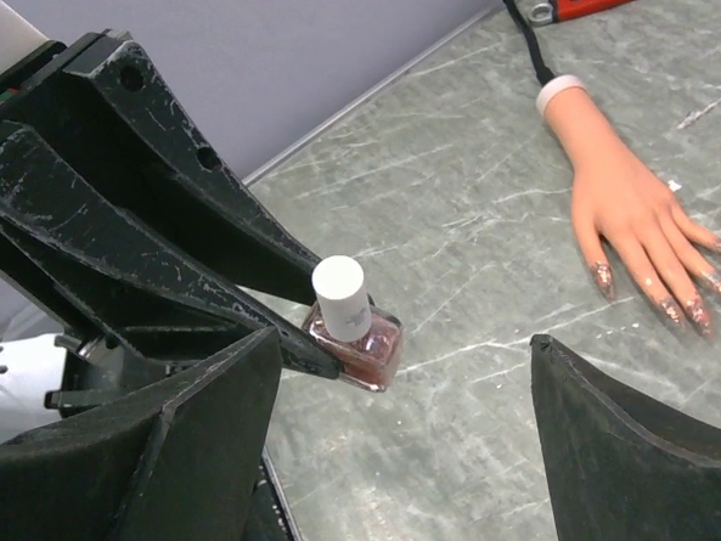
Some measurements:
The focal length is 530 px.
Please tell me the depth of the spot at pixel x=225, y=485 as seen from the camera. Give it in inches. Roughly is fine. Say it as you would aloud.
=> Five inches.
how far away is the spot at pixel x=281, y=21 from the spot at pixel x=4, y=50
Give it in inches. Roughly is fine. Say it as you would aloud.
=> Nineteen inches.
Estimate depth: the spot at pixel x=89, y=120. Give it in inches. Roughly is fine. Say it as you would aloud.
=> Seven inches.
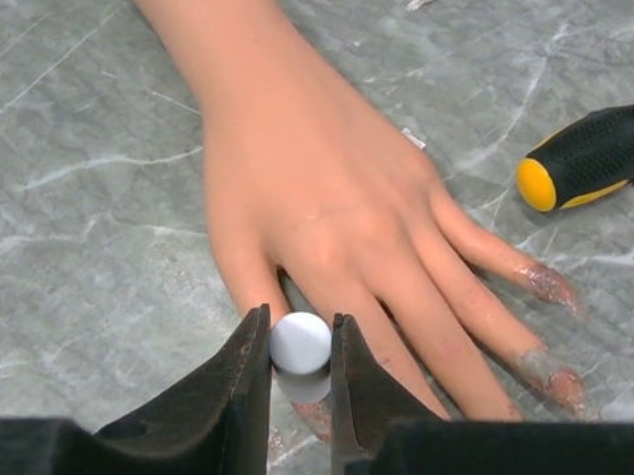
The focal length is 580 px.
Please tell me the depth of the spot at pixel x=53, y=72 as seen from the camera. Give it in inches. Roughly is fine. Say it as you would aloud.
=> Ten inches.
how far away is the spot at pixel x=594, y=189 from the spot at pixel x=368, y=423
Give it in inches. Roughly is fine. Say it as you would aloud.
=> Seven inches.
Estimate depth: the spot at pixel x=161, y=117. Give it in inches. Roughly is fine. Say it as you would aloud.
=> Ten inches.
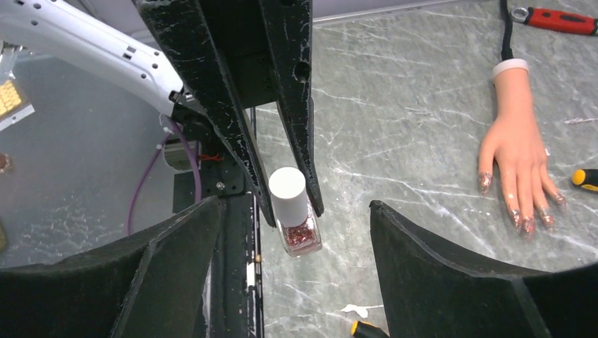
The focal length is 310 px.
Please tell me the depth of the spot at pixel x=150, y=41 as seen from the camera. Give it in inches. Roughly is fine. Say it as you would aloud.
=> Twenty-five inches.
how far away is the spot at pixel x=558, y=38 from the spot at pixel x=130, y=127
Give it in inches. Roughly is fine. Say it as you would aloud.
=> Thirty inches.
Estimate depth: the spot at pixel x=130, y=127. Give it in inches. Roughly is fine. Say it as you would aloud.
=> Twenty-one inches.
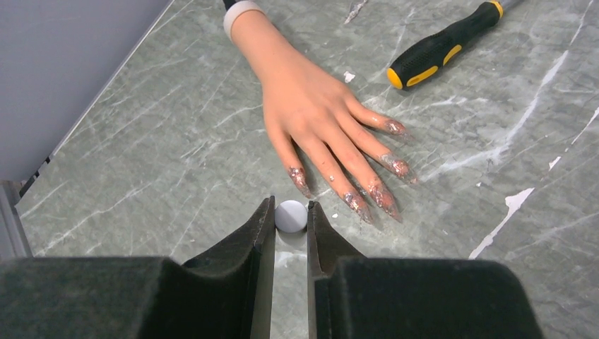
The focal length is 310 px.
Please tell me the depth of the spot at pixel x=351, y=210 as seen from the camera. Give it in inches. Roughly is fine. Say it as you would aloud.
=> Ten inches.
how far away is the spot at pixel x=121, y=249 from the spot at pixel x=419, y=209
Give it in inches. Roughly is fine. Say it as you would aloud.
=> Thirteen inches.
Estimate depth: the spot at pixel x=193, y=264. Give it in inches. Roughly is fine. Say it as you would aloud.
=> Three inches.
